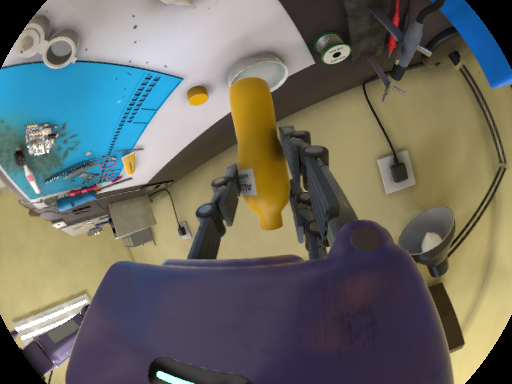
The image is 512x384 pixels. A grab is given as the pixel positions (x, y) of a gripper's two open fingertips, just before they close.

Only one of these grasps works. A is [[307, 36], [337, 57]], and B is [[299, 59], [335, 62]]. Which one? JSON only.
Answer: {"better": "A", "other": "misses"}

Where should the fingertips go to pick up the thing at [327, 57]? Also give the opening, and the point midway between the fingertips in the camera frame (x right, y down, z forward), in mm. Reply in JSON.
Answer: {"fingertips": [[309, 54], [349, 39]], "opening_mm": 64, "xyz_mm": [96, -190, 151]}

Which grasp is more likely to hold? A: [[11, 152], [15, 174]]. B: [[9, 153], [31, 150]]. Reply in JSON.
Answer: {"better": "B", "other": "finger_hits_object"}

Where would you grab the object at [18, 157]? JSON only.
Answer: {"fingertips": [[9, 154], [32, 152]]}

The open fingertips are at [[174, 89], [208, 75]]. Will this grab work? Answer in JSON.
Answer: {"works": false, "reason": "misses"}

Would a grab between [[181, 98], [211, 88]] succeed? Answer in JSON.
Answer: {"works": true}

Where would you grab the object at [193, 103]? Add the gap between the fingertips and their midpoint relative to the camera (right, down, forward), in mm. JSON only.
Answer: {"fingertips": [[179, 99], [214, 87]], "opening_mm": 49, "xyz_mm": [-78, -130, 191]}

